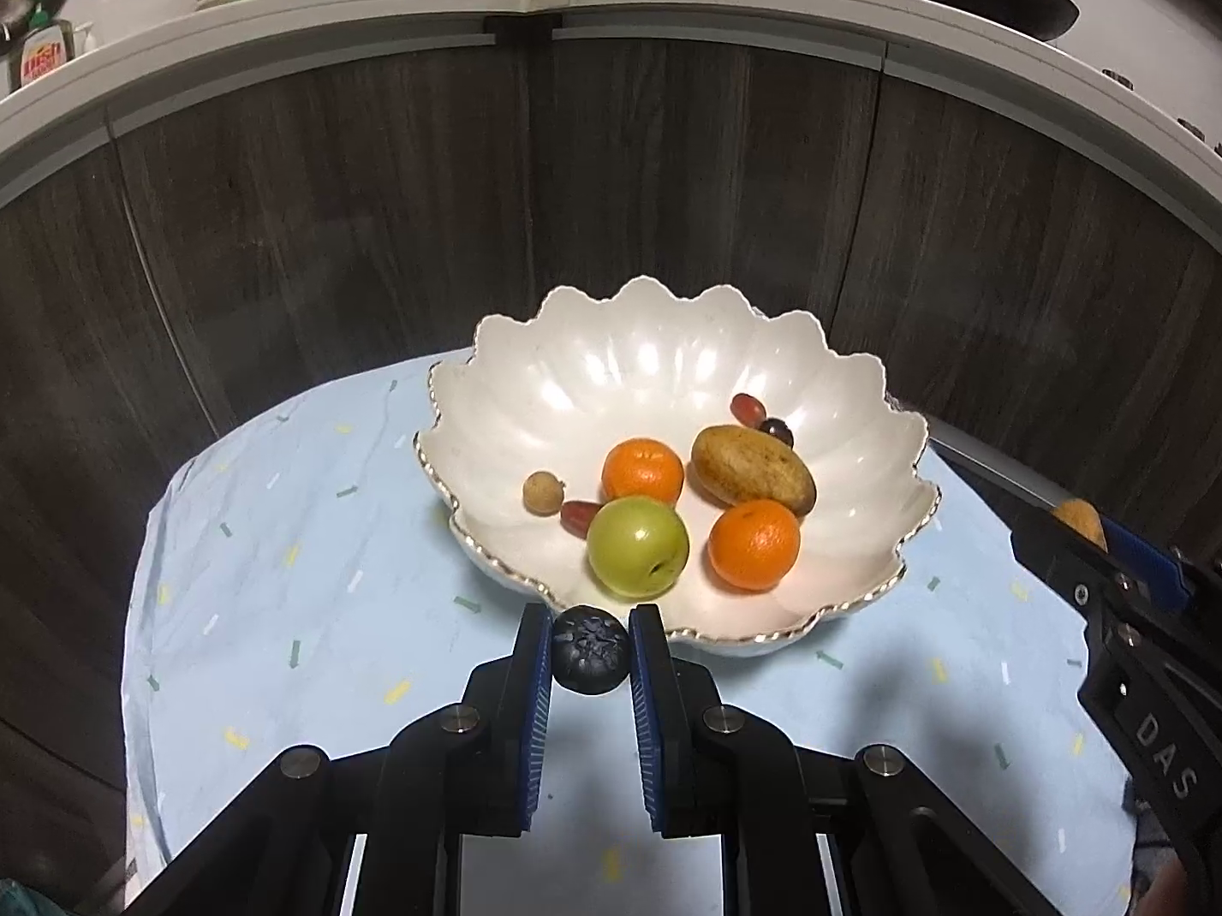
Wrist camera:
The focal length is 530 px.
If the light blue cloth at [303, 601] were knocked straight sideways toward the farther of the photo's left and right edges, which edge would it head for, right or left? right
If the wrist turned the camera away from the light blue cloth at [303, 601], would it be turning left or right? right
